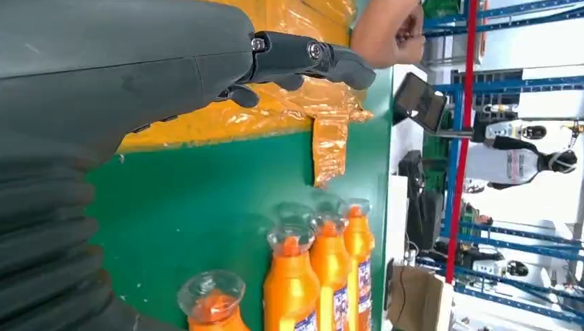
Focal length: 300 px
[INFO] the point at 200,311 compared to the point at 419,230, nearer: the point at 200,311
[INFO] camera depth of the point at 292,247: 38.7 centimetres
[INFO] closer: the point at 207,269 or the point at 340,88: the point at 207,269
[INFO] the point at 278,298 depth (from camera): 38.4 centimetres
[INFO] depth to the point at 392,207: 87.3 centimetres
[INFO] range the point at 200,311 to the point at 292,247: 14.2 centimetres
